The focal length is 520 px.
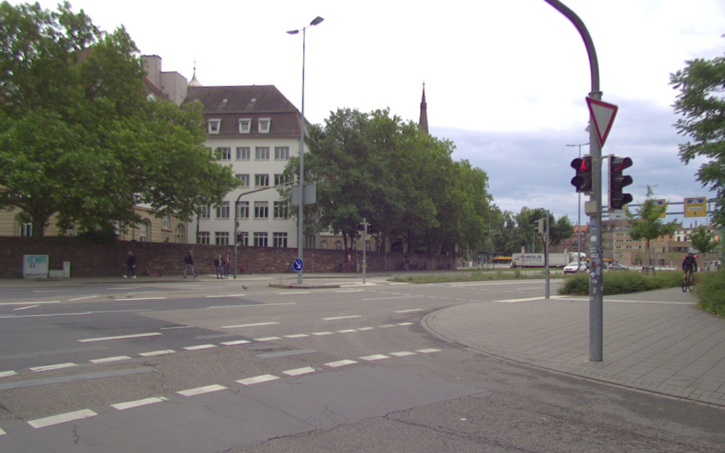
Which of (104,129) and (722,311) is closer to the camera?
(722,311)

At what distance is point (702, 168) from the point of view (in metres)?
17.6

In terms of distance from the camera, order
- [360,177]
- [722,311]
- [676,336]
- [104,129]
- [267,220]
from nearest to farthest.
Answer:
1. [676,336]
2. [722,311]
3. [104,129]
4. [360,177]
5. [267,220]

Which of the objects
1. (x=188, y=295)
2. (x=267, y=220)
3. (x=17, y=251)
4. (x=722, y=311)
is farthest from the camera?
(x=267, y=220)

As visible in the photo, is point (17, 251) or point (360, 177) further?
point (360, 177)

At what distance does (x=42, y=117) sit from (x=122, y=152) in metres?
6.15

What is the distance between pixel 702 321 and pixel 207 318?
1059 cm

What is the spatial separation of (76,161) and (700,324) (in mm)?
28191

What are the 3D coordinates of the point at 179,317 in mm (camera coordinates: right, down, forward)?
(-4100, 1983, 11694)

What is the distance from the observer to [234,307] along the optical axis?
45.6 ft

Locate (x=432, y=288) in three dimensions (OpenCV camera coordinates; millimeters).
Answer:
(3129, 2698, 23047)

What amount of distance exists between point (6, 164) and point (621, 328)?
27.8 m

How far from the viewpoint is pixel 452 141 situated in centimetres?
7032

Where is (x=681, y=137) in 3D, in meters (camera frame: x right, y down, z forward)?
(14.16, -3.83, 22.67)

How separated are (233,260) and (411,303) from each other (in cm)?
2339

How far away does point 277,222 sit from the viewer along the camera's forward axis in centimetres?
5982

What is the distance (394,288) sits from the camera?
2302 centimetres

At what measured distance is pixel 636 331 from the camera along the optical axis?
9.57 meters

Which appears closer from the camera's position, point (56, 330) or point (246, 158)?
point (56, 330)

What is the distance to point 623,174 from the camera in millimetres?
7747

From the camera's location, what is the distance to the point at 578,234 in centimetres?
4791

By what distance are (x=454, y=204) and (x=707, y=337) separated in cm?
5069

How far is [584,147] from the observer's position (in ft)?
26.1
